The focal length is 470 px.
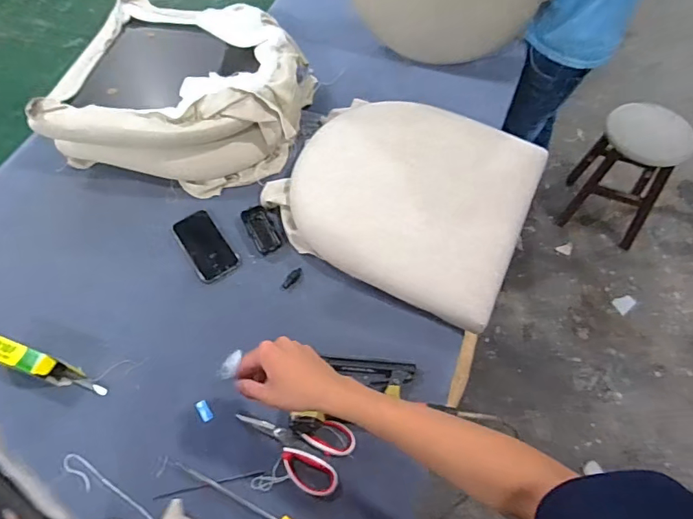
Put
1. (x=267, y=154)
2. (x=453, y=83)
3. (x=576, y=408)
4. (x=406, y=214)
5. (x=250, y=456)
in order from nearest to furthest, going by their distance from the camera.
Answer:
(x=250, y=456), (x=406, y=214), (x=267, y=154), (x=453, y=83), (x=576, y=408)

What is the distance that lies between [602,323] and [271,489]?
53.74 inches

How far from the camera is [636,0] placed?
112.0 cm

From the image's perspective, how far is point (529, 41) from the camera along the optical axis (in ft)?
4.154

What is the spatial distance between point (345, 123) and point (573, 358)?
1138 millimetres

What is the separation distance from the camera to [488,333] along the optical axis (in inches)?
63.47

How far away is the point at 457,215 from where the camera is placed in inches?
33.40

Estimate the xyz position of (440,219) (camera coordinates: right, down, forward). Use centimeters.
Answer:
(17.0, -7.3, 84.8)

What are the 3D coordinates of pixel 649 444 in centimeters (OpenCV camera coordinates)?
(88.2, 54.1, 136.9)

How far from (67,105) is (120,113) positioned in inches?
4.16

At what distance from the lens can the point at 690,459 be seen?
1.347 metres

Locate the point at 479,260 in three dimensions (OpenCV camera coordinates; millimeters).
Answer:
(236, 2, 834)

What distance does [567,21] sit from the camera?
3.886ft

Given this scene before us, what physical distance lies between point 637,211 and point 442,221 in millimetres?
1267

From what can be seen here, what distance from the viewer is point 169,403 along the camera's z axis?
2.533ft

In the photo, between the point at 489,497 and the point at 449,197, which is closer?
the point at 489,497

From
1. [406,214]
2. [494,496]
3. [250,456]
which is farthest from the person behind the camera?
[406,214]

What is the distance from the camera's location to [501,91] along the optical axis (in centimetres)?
125.2

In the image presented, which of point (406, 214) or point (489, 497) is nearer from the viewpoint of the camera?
point (489, 497)

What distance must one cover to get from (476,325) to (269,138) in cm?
55.8

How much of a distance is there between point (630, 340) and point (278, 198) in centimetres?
133.2

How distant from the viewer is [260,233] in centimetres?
93.0

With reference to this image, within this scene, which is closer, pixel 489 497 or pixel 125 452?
pixel 489 497
